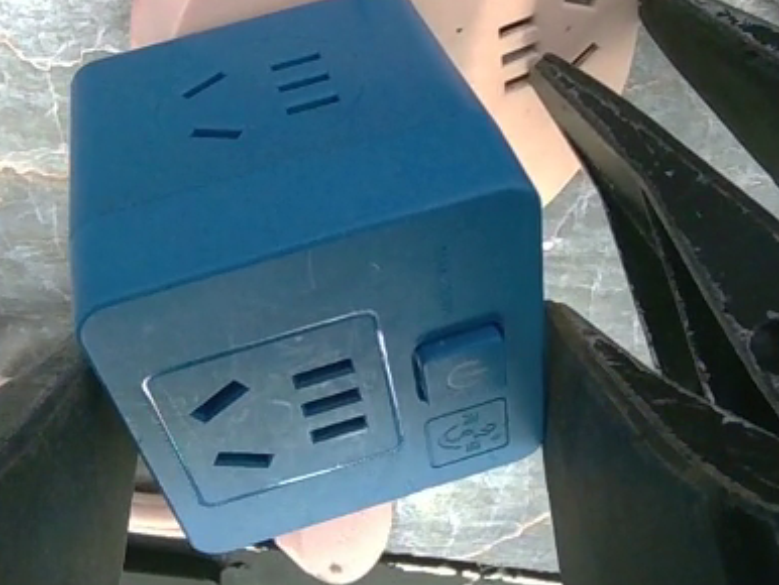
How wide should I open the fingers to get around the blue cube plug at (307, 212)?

~2.2 inches

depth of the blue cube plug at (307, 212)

~4.1 inches

